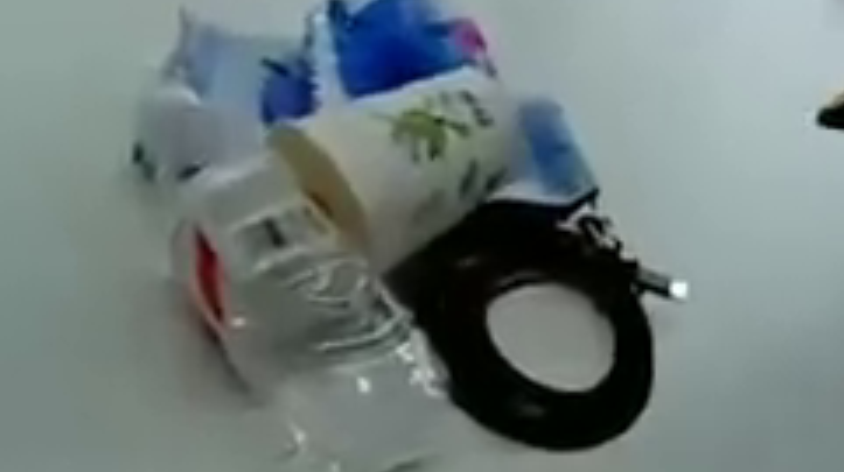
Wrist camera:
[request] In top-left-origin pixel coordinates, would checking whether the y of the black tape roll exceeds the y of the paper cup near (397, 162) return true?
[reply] yes
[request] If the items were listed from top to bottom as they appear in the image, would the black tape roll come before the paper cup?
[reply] no
